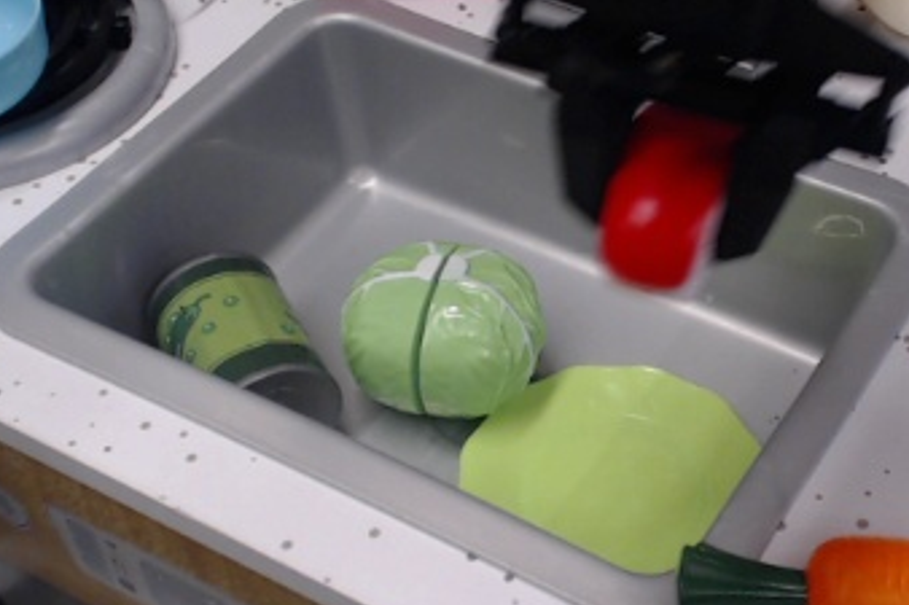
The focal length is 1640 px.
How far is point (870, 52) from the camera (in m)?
0.380
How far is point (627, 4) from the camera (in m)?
0.379
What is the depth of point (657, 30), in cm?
37.4
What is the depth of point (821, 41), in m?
0.380
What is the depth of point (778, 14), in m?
0.385
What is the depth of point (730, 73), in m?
0.396
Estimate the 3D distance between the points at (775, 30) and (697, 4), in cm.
2.4
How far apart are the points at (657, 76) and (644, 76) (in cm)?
0.3
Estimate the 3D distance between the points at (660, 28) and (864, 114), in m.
0.056
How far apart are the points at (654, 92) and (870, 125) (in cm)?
5.2
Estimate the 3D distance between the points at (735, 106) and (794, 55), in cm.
2.4
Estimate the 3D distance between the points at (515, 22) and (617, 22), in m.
0.029
